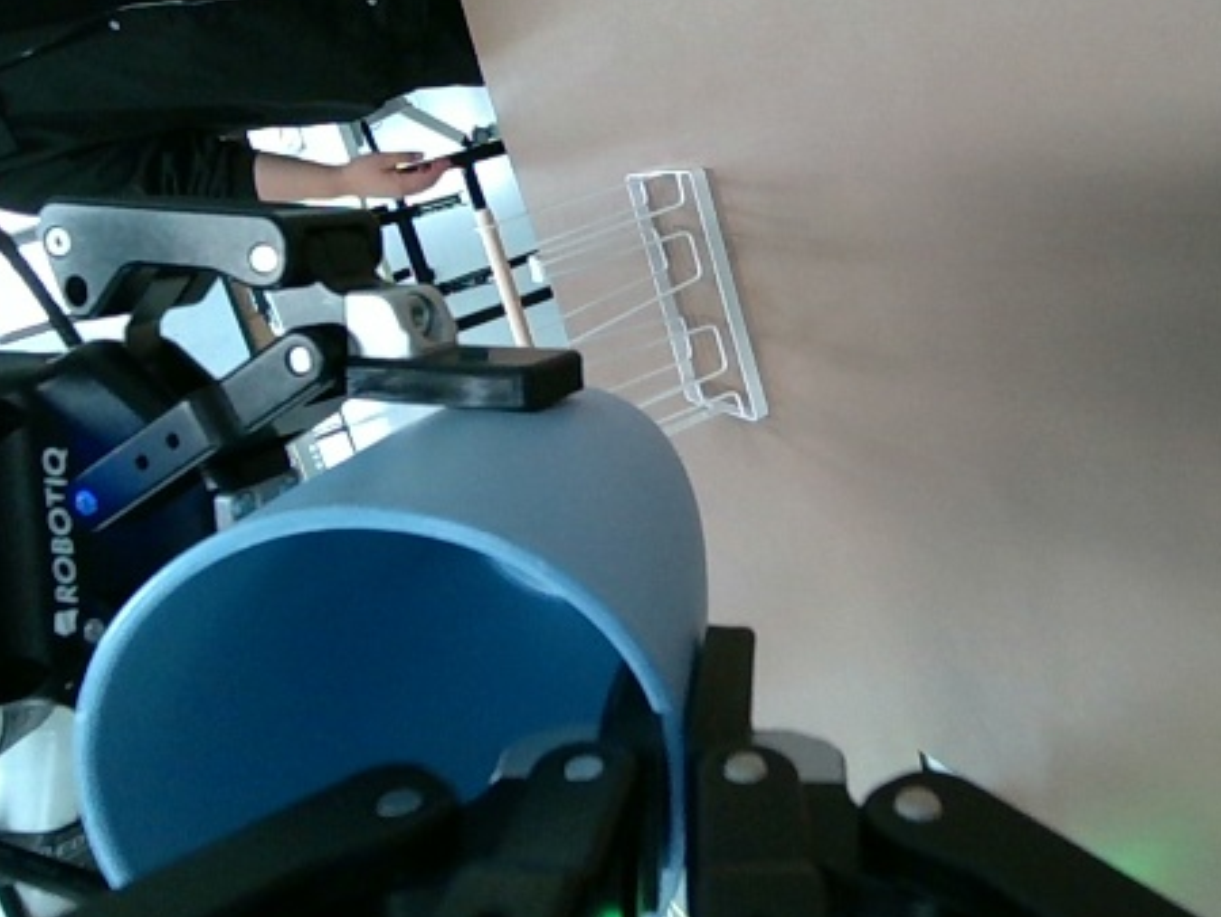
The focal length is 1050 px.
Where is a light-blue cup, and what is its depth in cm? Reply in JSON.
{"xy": [443, 600], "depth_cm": 20.4}
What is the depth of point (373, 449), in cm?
15.1
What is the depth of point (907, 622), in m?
0.853
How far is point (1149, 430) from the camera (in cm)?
56.3
